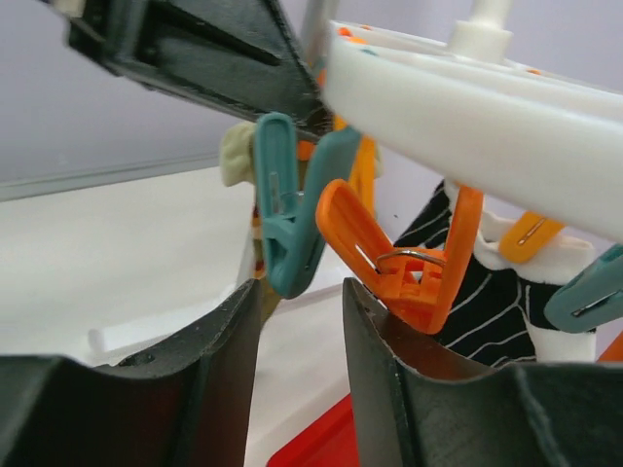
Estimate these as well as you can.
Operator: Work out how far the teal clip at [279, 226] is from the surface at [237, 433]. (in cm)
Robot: 7.0 cm
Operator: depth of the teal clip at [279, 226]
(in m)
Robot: 0.141 m
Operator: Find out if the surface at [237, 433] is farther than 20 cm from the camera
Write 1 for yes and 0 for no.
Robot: 0
